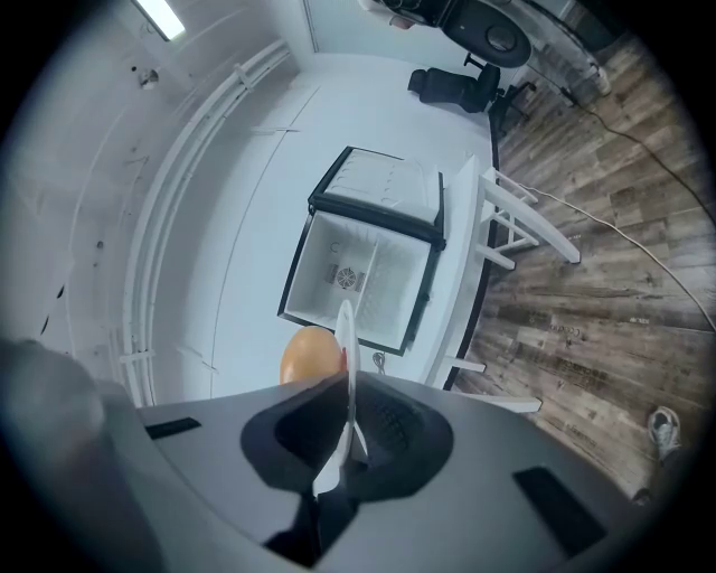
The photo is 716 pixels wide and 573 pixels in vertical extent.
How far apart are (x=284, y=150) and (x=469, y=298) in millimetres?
2044

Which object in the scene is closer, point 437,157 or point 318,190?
point 318,190

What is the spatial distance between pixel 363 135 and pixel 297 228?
3.457 feet

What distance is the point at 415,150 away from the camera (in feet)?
3.93

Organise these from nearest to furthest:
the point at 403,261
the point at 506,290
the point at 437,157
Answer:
1. the point at 403,261
2. the point at 506,290
3. the point at 437,157

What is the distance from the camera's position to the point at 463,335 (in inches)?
45.34

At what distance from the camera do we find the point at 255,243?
123.7 cm

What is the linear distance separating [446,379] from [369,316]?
0.99m

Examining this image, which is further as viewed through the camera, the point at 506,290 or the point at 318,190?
the point at 506,290

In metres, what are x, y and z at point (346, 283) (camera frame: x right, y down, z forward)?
(-0.040, -0.024, 0.742)

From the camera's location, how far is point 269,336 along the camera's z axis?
122.1cm

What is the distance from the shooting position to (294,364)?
0.14m

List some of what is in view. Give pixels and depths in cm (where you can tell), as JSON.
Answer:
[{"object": "fridge", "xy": [366, 273]}, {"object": "food", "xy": [311, 356], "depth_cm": 14.3}, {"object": "plate", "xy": [347, 335]}]

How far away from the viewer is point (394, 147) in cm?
120.6

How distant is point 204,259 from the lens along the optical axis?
4.100 feet

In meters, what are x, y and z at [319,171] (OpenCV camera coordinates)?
(-0.297, -0.974, 1.221)

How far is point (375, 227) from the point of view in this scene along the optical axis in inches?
21.30

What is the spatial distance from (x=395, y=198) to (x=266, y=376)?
151.3cm
